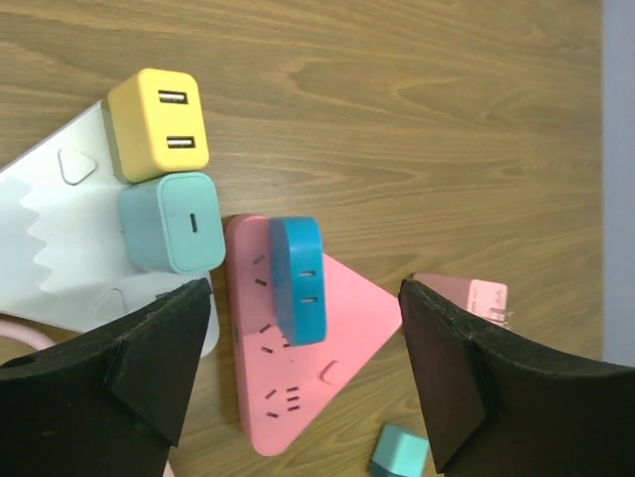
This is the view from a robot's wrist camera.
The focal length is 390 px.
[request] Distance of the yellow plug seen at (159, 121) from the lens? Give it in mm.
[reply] It's roughly 151 mm from the lens.
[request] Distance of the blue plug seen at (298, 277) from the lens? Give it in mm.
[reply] It's roughly 180 mm from the lens.
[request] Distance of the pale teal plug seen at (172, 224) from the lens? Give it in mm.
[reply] It's roughly 157 mm from the lens.
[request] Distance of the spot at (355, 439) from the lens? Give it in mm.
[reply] It's roughly 321 mm from the lens.
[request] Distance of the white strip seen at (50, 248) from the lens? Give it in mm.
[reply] It's roughly 162 mm from the lens.
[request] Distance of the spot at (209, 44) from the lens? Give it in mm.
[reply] It's roughly 240 mm from the lens.
